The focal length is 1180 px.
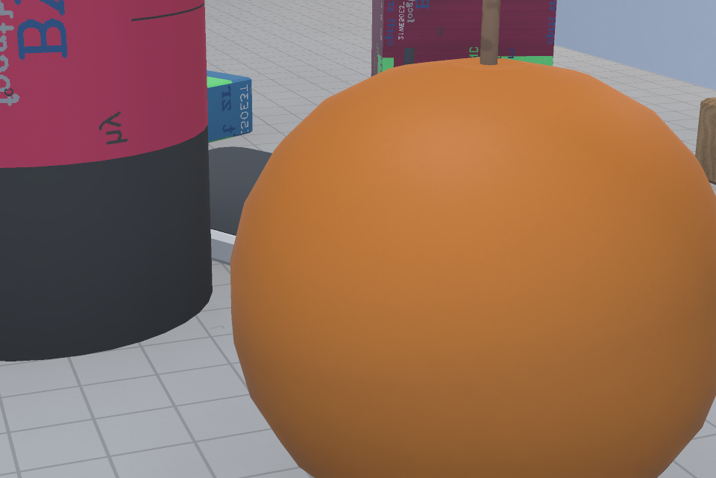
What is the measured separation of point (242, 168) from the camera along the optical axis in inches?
13.81

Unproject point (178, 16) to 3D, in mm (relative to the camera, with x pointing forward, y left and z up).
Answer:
(237, 36, 45)

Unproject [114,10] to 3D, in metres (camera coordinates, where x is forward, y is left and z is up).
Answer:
(0.223, 0.046, 0.043)

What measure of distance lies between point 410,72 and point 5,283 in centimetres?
10.5

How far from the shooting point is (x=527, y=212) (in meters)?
0.143

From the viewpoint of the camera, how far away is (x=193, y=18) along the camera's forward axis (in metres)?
0.244

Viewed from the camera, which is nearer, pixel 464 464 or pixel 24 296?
pixel 464 464

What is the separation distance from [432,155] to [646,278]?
30mm

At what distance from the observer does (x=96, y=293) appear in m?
0.237

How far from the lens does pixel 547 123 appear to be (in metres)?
0.151

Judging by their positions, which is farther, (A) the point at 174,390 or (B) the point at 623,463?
(A) the point at 174,390

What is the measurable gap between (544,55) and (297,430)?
0.333 meters

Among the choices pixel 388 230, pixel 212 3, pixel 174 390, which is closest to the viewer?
pixel 388 230

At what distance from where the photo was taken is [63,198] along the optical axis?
228 millimetres

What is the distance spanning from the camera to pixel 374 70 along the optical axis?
0.477 meters

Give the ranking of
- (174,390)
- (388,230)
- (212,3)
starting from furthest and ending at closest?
(212,3) > (174,390) > (388,230)

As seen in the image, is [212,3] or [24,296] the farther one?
[212,3]

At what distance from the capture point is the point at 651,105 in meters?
0.489

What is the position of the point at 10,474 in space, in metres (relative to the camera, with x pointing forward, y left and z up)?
(0.193, 0.057, -0.039)

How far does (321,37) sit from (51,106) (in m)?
0.448

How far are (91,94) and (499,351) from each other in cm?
11.5

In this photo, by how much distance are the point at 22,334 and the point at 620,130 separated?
0.134 m

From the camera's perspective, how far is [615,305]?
14.4 centimetres
